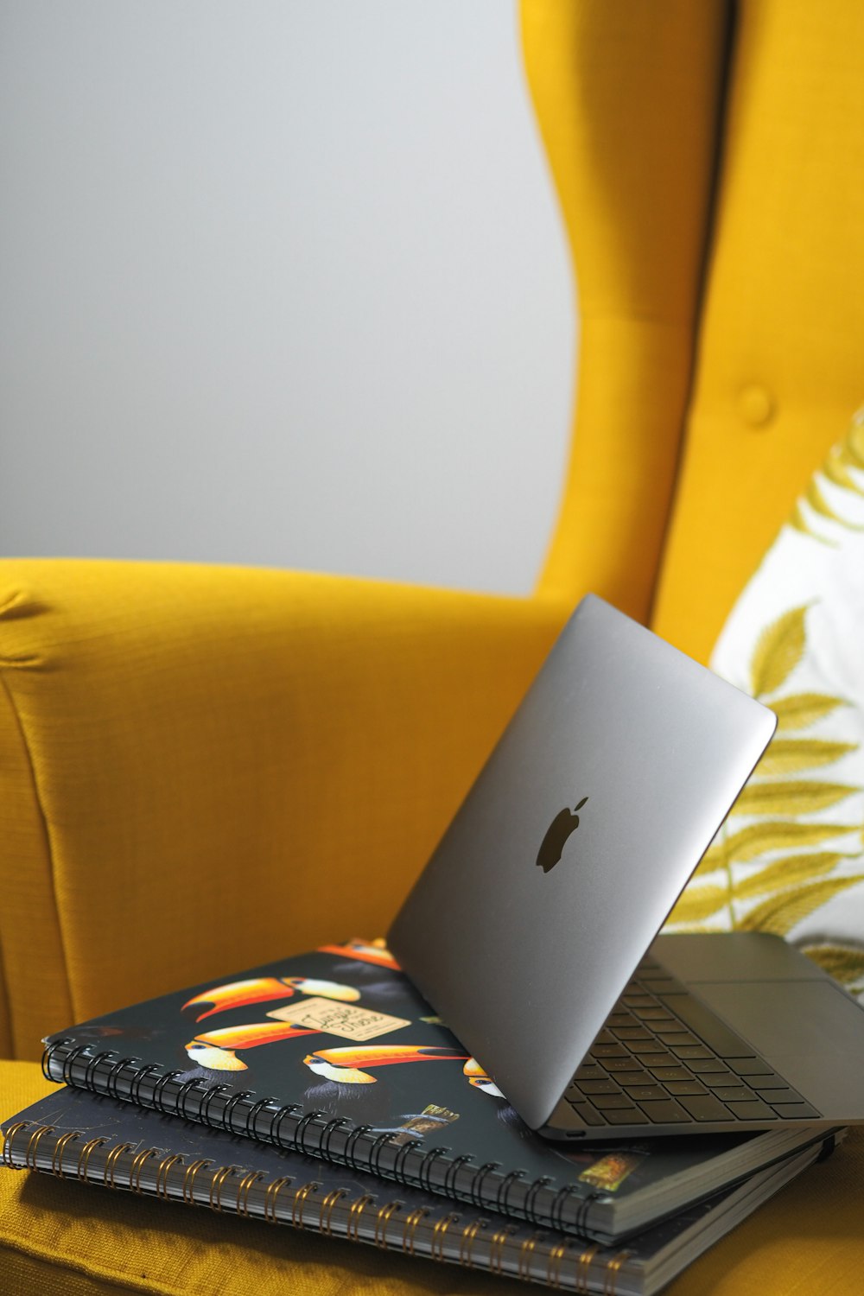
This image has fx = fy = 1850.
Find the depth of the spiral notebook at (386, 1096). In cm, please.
70 cm
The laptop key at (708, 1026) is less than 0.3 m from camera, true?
no
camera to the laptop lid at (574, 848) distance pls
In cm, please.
75 cm
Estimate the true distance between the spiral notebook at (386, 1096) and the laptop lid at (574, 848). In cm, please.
13 cm
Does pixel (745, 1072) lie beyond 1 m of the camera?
no
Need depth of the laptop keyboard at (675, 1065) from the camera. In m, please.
0.73 m
